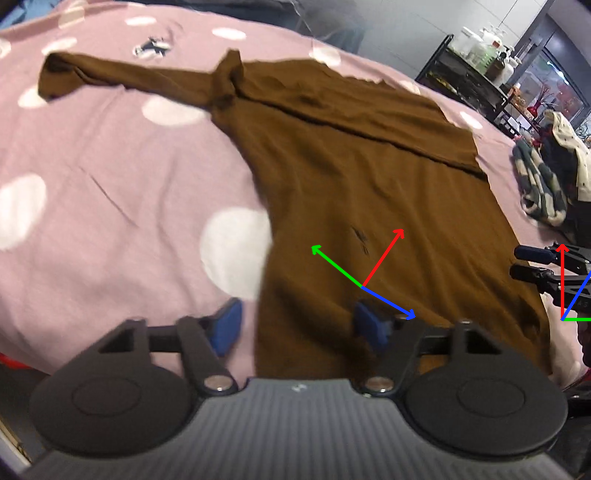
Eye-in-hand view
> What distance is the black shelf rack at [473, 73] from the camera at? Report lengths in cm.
74.4 cm.
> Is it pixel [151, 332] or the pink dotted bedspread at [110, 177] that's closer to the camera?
Pixel [151, 332].
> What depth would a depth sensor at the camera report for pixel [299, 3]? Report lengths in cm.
65.2 cm.
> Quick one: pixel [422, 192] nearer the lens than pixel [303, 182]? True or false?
False.
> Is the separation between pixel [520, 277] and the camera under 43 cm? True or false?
True.
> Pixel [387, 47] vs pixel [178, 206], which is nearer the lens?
Pixel [178, 206].
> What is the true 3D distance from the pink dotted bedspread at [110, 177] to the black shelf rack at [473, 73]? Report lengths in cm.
115.5 cm.
